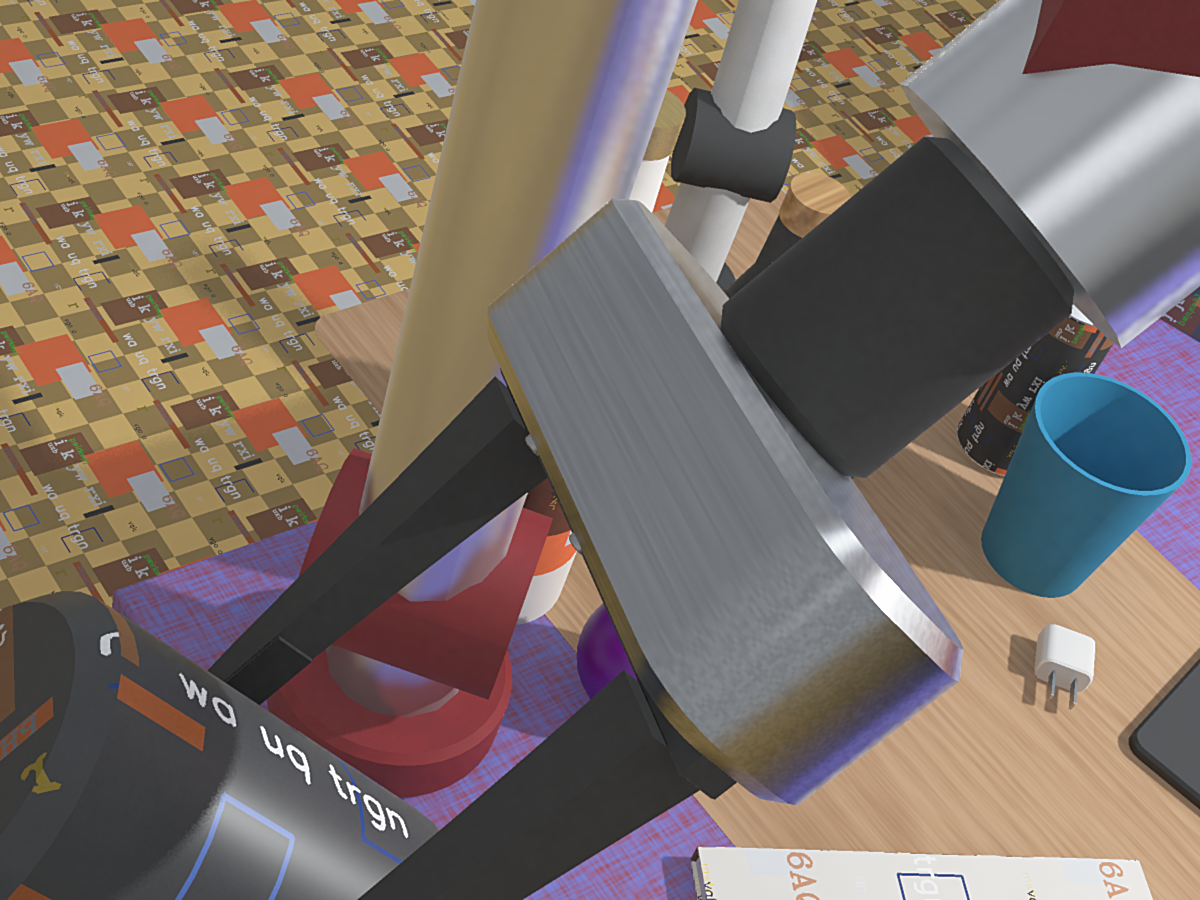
> For this photo, is the spot at (287, 94) or the charger at pixel (1064, 660) closer to the camera? Answer in a sentence.
The spot at (287, 94) and the charger at pixel (1064, 660) differ in depth, and the closer of them is the charger at pixel (1064, 660).
> how far the spot at (1088, 115) from the cup at pixel (1065, 504)
I need it in millimetres. Answer in a sentence.
Between the spot at (1088, 115) and the cup at pixel (1065, 504), the distance is 694 millimeters.
> What is the depth value of the cup at pixel (1065, 504)? I need it in millimetres. Tell me briefly.
The depth of the cup at pixel (1065, 504) is 990 millimeters.
> what depth is the spot at (70, 720) at
I need it in millimetres. Answer in a sentence.
Seen from the camera, the spot at (70, 720) lies at a depth of 340 millimeters.
> Distance of the spot at (581, 218) relative to the spot at (70, 720)? I need it in millimetres. Answer in a sentence.
The distance of the spot at (70, 720) from the spot at (581, 218) is about 306 millimeters.
> Give the depth of the spot at (1103, 347) relative to the camera. I need it in millimetres. Tell me briefly.
The depth of the spot at (1103, 347) is 1037 millimeters.
> What's the range from the camera to the spot at (581, 218)? I need it in millimetres. Answer in a sentence.
The spot at (581, 218) has a depth from the camera of 604 millimeters.
> If I drew a straight line from the spot at (1103, 347) to the charger at pixel (1064, 660), how long would it be? I need it in millimetres. Answer in a sentence.
The Euclidean distance from the spot at (1103, 347) to the charger at pixel (1064, 660) measures 179 millimeters.
